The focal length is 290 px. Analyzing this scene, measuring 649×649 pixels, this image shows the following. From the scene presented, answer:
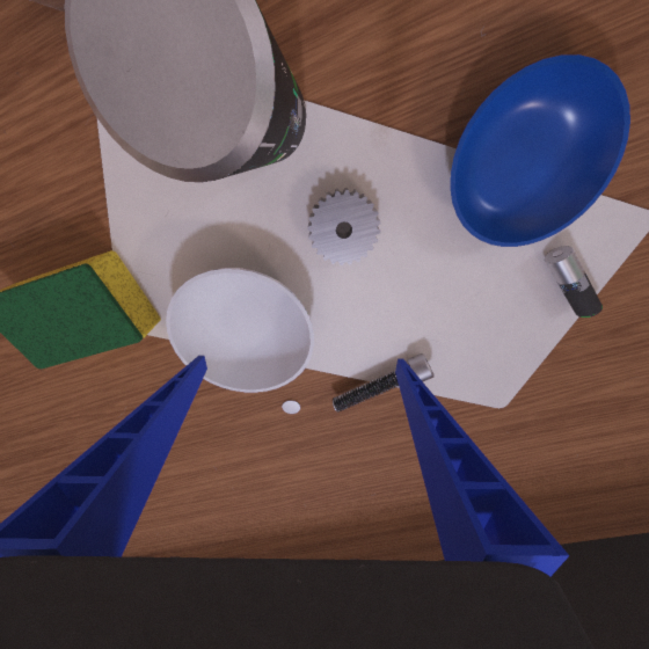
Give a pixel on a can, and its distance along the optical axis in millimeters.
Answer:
[187,84], 76 millimeters

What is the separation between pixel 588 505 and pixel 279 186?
58.2 centimetres

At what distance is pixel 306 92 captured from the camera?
0.184m

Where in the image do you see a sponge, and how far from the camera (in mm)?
(75, 312), 223 mm

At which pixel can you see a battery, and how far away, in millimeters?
[573, 282], 225 millimeters

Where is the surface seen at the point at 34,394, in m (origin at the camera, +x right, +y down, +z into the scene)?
(-0.317, 0.077, 0.322)

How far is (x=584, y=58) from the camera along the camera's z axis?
0.155m

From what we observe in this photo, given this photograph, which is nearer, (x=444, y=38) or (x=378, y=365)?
(x=444, y=38)

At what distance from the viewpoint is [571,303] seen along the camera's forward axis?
0.241 metres

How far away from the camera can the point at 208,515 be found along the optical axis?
44.8cm

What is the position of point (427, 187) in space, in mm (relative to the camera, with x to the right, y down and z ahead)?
(73, -98, 209)

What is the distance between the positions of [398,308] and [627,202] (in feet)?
0.585

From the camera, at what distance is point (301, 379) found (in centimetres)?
30.5

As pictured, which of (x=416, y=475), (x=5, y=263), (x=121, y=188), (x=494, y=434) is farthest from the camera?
(x=416, y=475)

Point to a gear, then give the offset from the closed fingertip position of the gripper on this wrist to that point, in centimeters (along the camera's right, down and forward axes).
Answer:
(348,240), offset (2.9, -8.0, 7.0)

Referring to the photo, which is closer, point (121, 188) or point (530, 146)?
point (530, 146)

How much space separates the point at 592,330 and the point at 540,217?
0.140 metres

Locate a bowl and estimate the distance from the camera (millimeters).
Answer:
[241, 329], 268 millimeters

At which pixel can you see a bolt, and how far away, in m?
(381, 385), 0.283 m

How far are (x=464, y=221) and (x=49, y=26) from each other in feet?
0.900

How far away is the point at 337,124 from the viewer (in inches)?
7.51

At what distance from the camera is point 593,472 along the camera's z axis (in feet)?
1.245

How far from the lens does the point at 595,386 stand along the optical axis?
30.5cm
